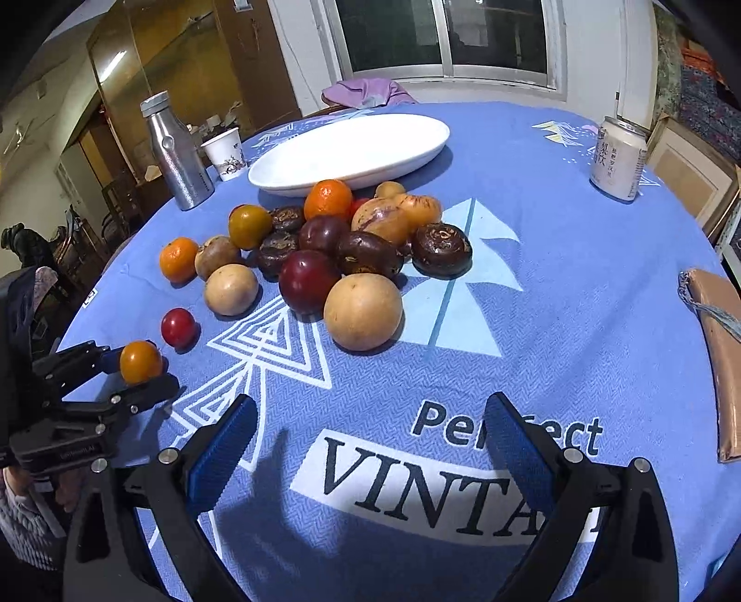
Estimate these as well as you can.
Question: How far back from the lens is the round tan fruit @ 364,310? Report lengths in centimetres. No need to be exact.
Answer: 15 centimetres

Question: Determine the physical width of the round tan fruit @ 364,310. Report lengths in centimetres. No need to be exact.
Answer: 4 centimetres

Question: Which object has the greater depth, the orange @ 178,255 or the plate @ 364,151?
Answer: The plate

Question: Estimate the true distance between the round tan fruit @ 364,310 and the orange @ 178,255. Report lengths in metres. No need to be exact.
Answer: 0.21 metres

